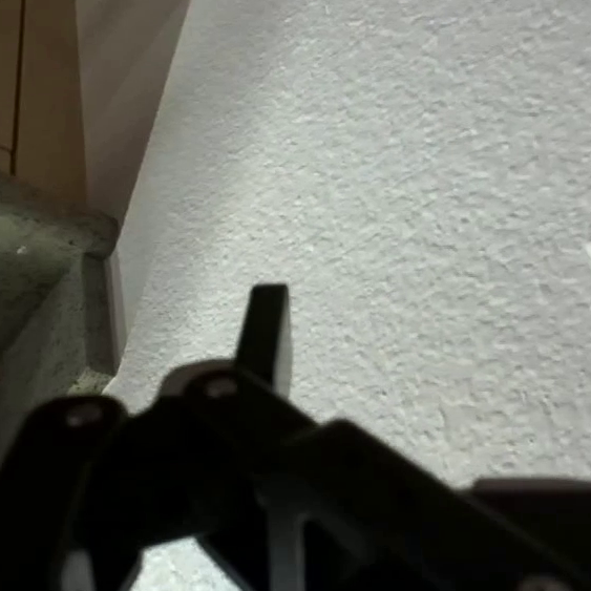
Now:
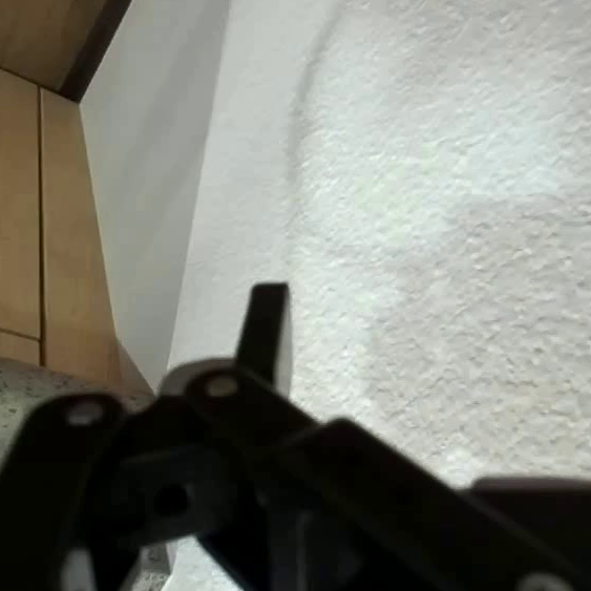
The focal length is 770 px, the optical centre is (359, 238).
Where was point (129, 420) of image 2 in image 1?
on the gripper
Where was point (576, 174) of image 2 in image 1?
[530, 68]
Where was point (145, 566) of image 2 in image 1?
[93, 365]
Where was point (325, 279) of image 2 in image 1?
[291, 133]
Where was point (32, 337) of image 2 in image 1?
[4, 147]
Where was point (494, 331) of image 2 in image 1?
[431, 199]
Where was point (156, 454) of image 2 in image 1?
on the gripper
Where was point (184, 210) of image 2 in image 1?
[165, 47]
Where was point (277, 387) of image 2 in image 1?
on the gripper
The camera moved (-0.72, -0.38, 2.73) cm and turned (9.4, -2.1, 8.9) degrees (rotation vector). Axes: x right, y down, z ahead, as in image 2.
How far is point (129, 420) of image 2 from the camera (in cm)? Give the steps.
Same point in image 1: it moves with the camera, so can't triangulate
Depth: about 11.2 cm
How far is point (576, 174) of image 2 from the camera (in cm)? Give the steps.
Same point in image 1: (530, 68)
Lens distortion: small
Corrected for the turn = (530, 68) rotated by (-9.4, 2.1, -8.9) degrees = (537, 170)
Parallax in x = 537 - 576 = -39 px
Pixels from centre = 537 - 359 = 178 px
Depth = (focal length * move right - pixels from centre * move ahead) / parallax = (770 * (-0.72) - 178 * 2.73) / (-39) = (-554.4 - 485.94) / (-39) = -1040.34 / (-39) = 26.7 cm
